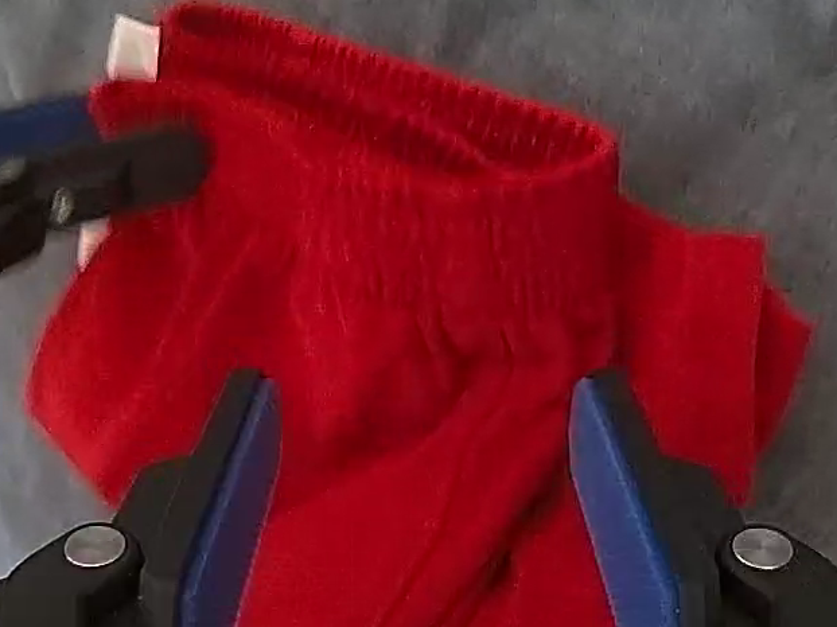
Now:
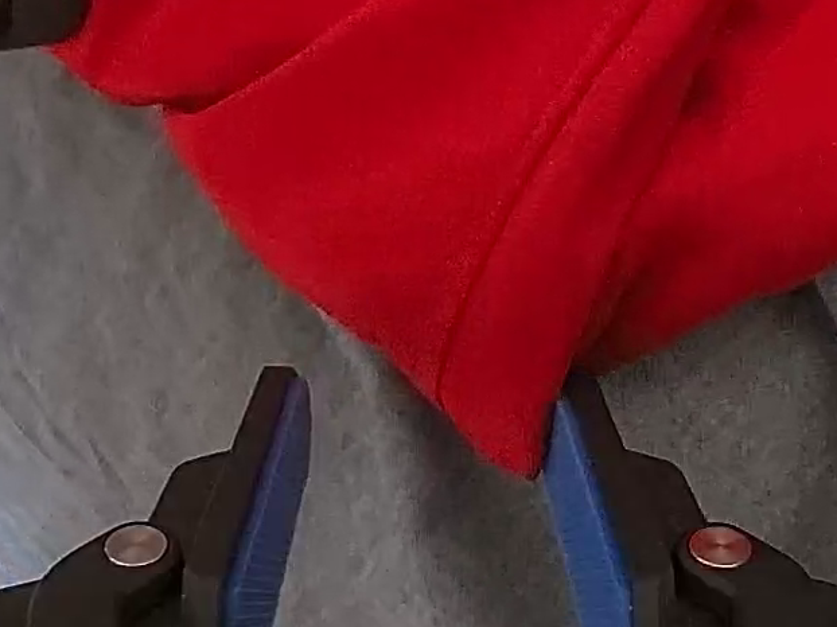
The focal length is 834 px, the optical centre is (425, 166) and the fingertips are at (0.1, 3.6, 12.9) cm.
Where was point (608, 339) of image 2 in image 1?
out of view
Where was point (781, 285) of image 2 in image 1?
out of view
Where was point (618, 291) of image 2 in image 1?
out of view
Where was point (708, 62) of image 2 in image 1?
[508, 552]
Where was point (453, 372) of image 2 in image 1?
out of view
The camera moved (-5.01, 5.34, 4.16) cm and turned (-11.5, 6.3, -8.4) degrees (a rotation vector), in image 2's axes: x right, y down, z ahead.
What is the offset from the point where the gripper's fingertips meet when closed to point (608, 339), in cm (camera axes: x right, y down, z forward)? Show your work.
In image 1: out of view, so can't triangulate
Estimated depth ≈ 12.2 cm
Right of the camera = (x − centre x) × depth / focal length = (608 − 425) × 12.2 / 834 = 2.7 cm
Down from the camera = (y − centre y) × depth / focal length = (339 − 166) × 12.2 / 834 = 2.5 cm
Offset = (right, down, depth) − fingertips = (2.7, 2.5, 12.2) − (0.1, 3.6, 12.9) = (2.6, -1.1, -0.7) cm
Between the fingers? maybe
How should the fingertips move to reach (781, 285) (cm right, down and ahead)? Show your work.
In image 1: out of view, so can't triangulate
Estimated depth ≈ 11.1 cm
Right of the camera ≈ 5.1 cm
Down from the camera ≈ 1.7 cm
Offset = (right, down, depth) − fingertips = (5.1, 1.7, 11.1) − (0.1, 3.6, 12.9) = (5.0, -1.9, -1.8) cm
Between the fingers? no
